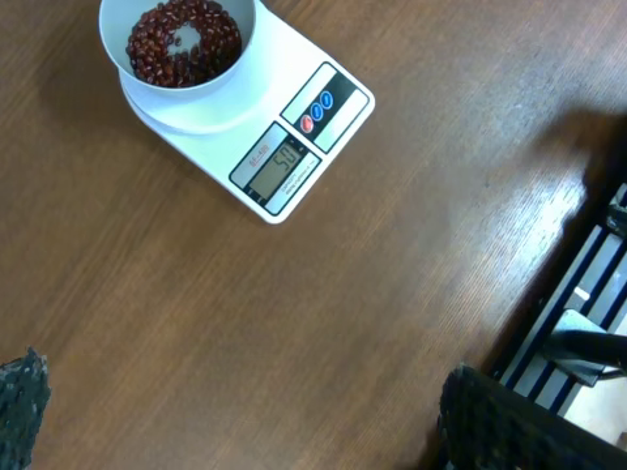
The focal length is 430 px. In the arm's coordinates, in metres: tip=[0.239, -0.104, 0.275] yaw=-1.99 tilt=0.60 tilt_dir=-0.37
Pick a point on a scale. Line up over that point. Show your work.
Scale: at (264, 131)
Where the gripper would land: (259, 317)
Gap right in the image ≈ 0.003 m
Gap up in the image ≈ 0.165 m
Image right, in the arm's axes = (cos(yaw), sin(yaw)) = (cos(-1.99), sin(-1.99)) = (-0.407, -0.913)
Image up, in the arm's axes = (-sin(yaw), cos(yaw)) = (0.913, -0.407)
Move = gap right × image right + gap up × image up = 0.003 × (-0.407, -0.913) + 0.165 × (0.913, -0.407) = (0.149, -0.070) m
Target = tip + move = (0.239, -0.104) + (0.149, -0.070) = (0.388, -0.174) m
Length of the move = √(0.149² + (-0.070)²) = 0.165 m
Lined up before the move (within 0.02 m)? 0.165 ≥ 0.02, so no
